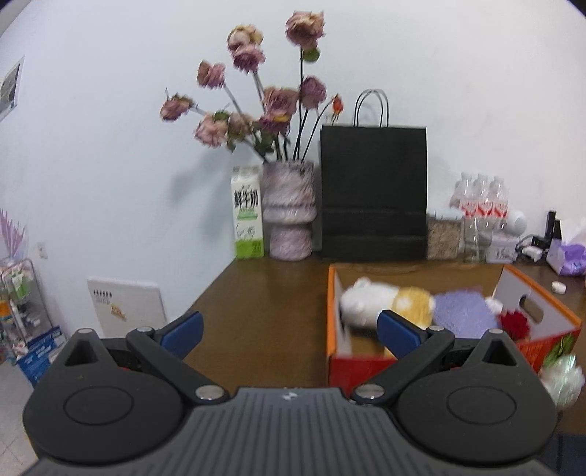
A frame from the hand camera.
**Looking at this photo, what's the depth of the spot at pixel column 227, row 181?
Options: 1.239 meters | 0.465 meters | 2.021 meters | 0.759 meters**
0.759 meters

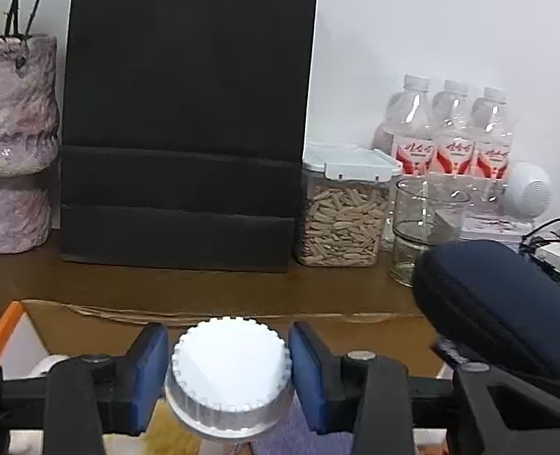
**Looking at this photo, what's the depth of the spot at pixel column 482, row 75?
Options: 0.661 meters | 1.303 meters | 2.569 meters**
0.661 meters

